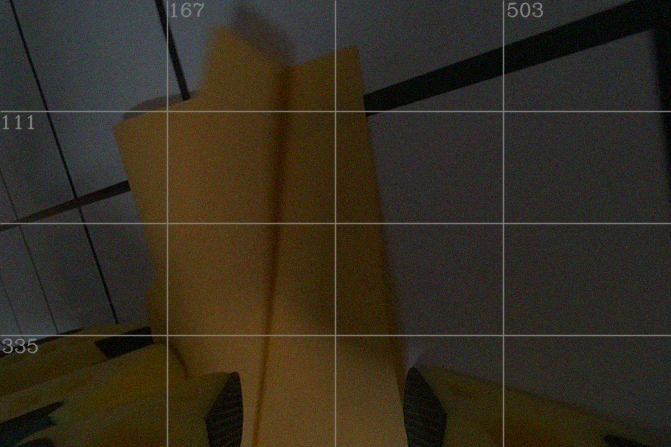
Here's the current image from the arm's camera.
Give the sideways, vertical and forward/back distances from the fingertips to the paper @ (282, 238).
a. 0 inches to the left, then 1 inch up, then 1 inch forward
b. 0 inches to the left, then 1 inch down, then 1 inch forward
a.

